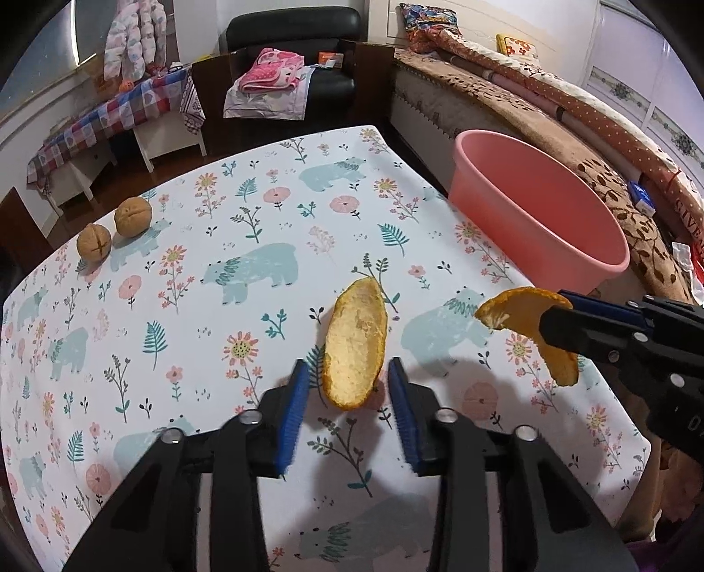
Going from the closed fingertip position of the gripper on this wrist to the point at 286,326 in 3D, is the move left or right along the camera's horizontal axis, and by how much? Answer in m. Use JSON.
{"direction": "left", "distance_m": 0.035}

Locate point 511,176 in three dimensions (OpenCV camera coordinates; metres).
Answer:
(0.215, -0.163, 0.289)

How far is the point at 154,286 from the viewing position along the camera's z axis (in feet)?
0.505

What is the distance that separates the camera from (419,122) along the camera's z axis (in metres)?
0.900

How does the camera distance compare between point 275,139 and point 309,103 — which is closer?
point 309,103

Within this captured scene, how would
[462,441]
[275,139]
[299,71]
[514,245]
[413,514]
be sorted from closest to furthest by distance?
[462,441] < [413,514] < [514,245] < [299,71] < [275,139]

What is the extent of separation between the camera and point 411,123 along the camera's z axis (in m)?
0.961

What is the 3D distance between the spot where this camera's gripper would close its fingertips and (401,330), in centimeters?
3.9

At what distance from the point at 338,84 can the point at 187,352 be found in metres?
1.272

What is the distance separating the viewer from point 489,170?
0.284 meters

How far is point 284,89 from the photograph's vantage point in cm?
87.1

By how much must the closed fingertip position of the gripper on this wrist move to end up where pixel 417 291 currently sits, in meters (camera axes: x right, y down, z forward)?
(0.042, -0.039, 0.034)

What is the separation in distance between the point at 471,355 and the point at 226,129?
4.486 feet

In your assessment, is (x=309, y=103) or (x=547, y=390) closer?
(x=547, y=390)

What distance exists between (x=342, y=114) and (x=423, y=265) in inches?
48.01

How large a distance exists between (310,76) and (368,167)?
1121 mm

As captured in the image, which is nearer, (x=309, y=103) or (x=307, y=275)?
(x=307, y=275)

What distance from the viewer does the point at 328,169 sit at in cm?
22.8

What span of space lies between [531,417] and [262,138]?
1.386m

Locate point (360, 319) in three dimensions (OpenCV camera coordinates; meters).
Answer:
(0.005, 0.011, 0.138)

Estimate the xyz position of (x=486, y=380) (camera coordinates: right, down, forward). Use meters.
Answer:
(0.076, 0.046, 0.134)

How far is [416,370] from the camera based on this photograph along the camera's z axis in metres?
0.137

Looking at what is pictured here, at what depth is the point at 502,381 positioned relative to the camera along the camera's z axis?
0.436ft

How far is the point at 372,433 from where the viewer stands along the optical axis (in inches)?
4.69

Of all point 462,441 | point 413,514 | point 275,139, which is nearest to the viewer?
point 462,441

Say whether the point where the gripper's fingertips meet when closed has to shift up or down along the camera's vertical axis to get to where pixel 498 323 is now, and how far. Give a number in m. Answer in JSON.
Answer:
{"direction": "up", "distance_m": 0.024}

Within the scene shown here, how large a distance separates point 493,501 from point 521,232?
0.173 metres
